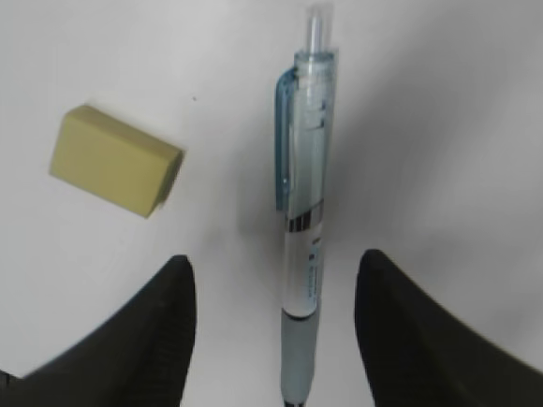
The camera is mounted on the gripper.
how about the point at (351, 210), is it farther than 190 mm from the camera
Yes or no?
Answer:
No
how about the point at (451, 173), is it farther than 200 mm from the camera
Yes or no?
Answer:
No
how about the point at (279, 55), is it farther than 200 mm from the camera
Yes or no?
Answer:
No
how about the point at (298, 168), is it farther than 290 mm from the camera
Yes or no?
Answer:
No
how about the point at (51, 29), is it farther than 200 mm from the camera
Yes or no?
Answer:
No
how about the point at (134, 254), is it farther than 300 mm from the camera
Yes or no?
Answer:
No
